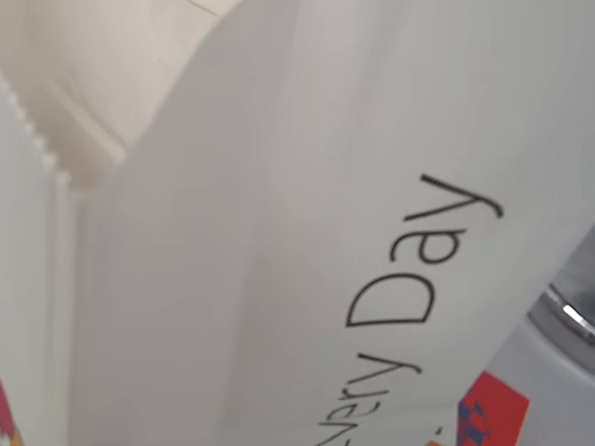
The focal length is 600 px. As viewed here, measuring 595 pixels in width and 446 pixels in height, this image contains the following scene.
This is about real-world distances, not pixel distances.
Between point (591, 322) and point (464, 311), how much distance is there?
332 millimetres

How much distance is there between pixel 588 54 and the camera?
10.6 centimetres

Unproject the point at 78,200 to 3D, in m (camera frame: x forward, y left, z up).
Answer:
(0.059, 0.022, 0.002)

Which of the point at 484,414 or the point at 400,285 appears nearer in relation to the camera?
the point at 400,285

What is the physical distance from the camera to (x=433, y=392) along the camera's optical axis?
170mm

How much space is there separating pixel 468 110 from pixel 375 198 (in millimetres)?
19

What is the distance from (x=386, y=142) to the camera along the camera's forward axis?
104 mm

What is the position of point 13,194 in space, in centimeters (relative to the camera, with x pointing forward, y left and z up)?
(6.8, 3.4, 0.3)

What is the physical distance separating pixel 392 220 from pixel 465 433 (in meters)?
0.287

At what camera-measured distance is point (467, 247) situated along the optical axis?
5.18 inches

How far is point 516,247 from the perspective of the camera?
0.452ft

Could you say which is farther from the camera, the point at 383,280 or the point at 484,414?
the point at 484,414

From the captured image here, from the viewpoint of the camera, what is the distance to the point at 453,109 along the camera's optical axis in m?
0.104

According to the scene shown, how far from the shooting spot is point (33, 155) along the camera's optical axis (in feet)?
0.202

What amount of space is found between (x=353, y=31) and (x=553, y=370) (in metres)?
0.396

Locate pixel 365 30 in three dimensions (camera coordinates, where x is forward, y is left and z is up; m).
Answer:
(0.089, -0.008, 0.025)

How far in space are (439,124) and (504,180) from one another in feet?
0.069

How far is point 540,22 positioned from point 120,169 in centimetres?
6.5

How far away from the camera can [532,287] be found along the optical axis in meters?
0.150

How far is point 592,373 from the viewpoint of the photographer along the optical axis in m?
0.451
